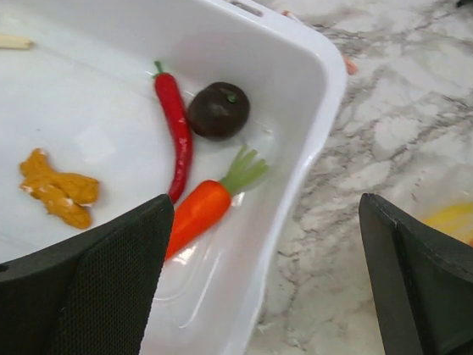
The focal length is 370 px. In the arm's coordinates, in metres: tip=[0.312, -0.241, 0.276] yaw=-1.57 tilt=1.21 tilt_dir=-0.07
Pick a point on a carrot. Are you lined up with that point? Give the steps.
Carrot: pixel (205, 202)
Going straight down, the gripper lands at: (230, 250)
Offset right in the picture ≈ -0.028 m
Offset up in the picture ≈ 0.043 m
Picture right, in the arm's axes = (cos(yaw), sin(yaw)) = (cos(-1.57), sin(-1.57)) = (0.001, -1.000)
Picture up, in the arm's axes = (-sin(yaw), cos(yaw)) = (1.000, 0.001)
Move = offset right × picture right + offset up × picture up = -0.028 × (0.001, -1.000) + 0.043 × (1.000, 0.001) = (0.043, 0.028) m
New position = tip + move = (0.312, -0.241) + (0.043, 0.028) = (0.355, -0.213) m
Distance to move = √(0.043² + 0.028²) = 0.051 m
Lined up (within 0.02 m)? 0.051 ≥ 0.02, so no
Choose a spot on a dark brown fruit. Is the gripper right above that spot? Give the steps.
Dark brown fruit: pixel (218, 110)
Going straight down, the gripper lands at: (230, 250)
Offset right in the picture ≈ -0.020 m
Offset up in the picture ≈ 0.133 m
Picture right, in the arm's axes = (cos(yaw), sin(yaw)) = (cos(-1.57), sin(-1.57)) = (0.001, -1.000)
Picture up, in the arm's axes = (-sin(yaw), cos(yaw)) = (1.000, 0.001)
Move = offset right × picture right + offset up × picture up = -0.020 × (0.001, -1.000) + 0.133 × (1.000, 0.001) = (0.133, 0.020) m
New position = tip + move = (0.312, -0.241) + (0.133, 0.020) = (0.445, -0.221) m
Distance to move = √(0.133² + 0.020²) = 0.134 m
Lined up (within 0.02 m)? 0.134 ≥ 0.02, so no
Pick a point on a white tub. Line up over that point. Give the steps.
White tub: pixel (307, 58)
Going straight down, the gripper lands at: (230, 250)
Offset right in the picture ≈ 0.052 m
Offset up in the picture ≈ 0.149 m
Picture right, in the arm's axes = (cos(yaw), sin(yaw)) = (cos(-1.57), sin(-1.57)) = (0.001, -1.000)
Picture up, in the arm's axes = (-sin(yaw), cos(yaw)) = (1.000, 0.001)
Move = offset right × picture right + offset up × picture up = 0.052 × (0.001, -1.000) + 0.149 × (1.000, 0.001) = (0.149, -0.052) m
New position = tip + move = (0.312, -0.241) + (0.149, -0.052) = (0.461, -0.293) m
Distance to move = √(0.149² + (-0.052)²) = 0.158 m
Lined up before the move (within 0.02 m)? 0.158 ≥ 0.02, so no
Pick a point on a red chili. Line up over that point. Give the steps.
Red chili: pixel (177, 125)
Going straight down, the gripper lands at: (230, 250)
Offset right in the picture ≈ -0.062 m
Offset up in the picture ≈ 0.127 m
Picture right, in the arm's axes = (cos(yaw), sin(yaw)) = (cos(-1.57), sin(-1.57)) = (0.001, -1.000)
Picture up, in the arm's axes = (-sin(yaw), cos(yaw)) = (1.000, 0.001)
Move = offset right × picture right + offset up × picture up = -0.062 × (0.001, -1.000) + 0.127 × (1.000, 0.001) = (0.127, 0.062) m
New position = tip + move = (0.312, -0.241) + (0.127, 0.062) = (0.439, -0.179) m
Distance to move = √(0.127² + 0.062²) = 0.141 m
Lined up before the move (within 0.02 m)? 0.141 ≥ 0.02, so no
